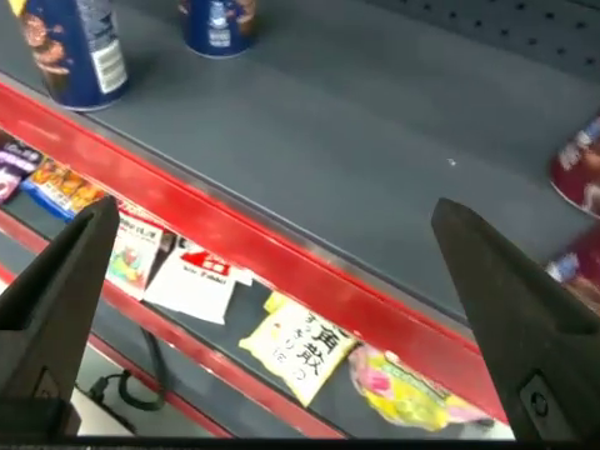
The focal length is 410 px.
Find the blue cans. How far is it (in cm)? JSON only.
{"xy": [75, 50], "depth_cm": 26.8}
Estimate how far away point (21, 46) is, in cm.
36.2
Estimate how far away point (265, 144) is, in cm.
30.7
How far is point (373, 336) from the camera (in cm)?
25.5
